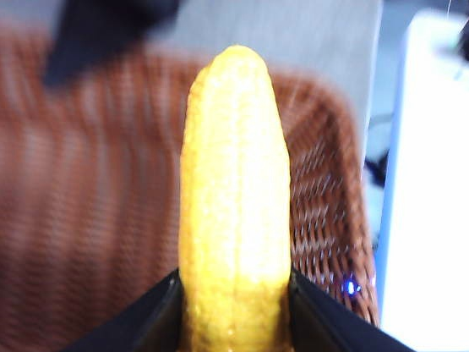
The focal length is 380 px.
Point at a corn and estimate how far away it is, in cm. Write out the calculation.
Pixel: (235, 211)
Endpoints: (179, 225), (290, 225)
Size in pixels = 290 - 179 = 111 px
Actual size ≈ 3.4 cm
Distance = focal length * actual size / size in pixels = 380 * 3.4 / 111 = 11.6 cm
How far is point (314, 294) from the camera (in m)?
0.11
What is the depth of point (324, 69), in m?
0.40
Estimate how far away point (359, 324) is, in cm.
9.1
